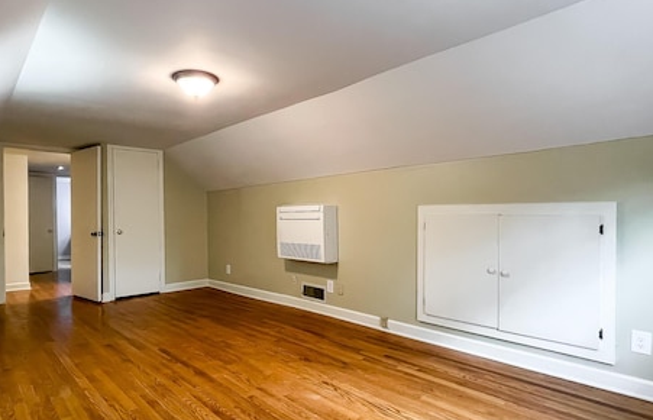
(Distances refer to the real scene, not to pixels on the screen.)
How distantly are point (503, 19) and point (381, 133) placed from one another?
148 cm

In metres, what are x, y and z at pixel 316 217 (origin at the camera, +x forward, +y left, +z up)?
(4.44, 0.12, -0.09)

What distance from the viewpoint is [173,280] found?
5848 millimetres

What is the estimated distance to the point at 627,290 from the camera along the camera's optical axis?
2.68 metres

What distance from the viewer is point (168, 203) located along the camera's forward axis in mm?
5829

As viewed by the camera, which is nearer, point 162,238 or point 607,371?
point 607,371

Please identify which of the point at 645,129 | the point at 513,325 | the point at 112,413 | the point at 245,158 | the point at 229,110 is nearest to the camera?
the point at 112,413

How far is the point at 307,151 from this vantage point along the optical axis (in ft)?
14.0

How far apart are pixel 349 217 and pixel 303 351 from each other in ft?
4.98

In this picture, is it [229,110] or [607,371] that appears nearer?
[607,371]

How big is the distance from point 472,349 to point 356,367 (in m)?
0.99

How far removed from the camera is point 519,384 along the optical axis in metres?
2.78

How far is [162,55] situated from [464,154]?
7.59 feet

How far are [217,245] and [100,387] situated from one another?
3.63m

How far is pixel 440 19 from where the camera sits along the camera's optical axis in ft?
7.05

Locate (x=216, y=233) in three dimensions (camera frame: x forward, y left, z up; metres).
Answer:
(6.13, 1.66, -0.36)

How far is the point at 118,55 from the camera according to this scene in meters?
2.42

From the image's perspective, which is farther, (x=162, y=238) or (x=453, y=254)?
(x=162, y=238)

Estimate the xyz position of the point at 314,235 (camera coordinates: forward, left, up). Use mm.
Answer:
(4462, 138, -274)

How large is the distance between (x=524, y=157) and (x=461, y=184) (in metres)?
0.51

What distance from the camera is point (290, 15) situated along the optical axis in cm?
204

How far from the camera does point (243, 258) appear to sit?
18.5 ft

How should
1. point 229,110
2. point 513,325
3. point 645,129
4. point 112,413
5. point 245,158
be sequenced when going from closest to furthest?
point 112,413, point 645,129, point 513,325, point 229,110, point 245,158
